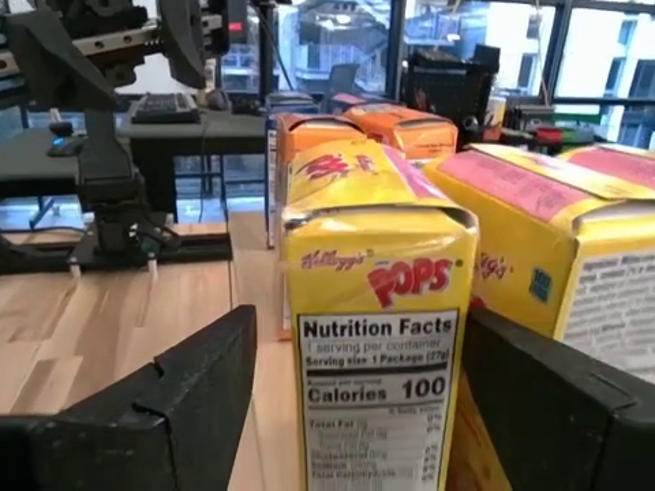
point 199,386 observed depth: 0.07 m
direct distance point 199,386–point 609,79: 5.05 m
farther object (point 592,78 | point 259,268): Point 592,78
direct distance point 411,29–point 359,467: 3.97 m
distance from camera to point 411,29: 3.58 m
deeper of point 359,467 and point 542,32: Point 542,32
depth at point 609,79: 4.09 m
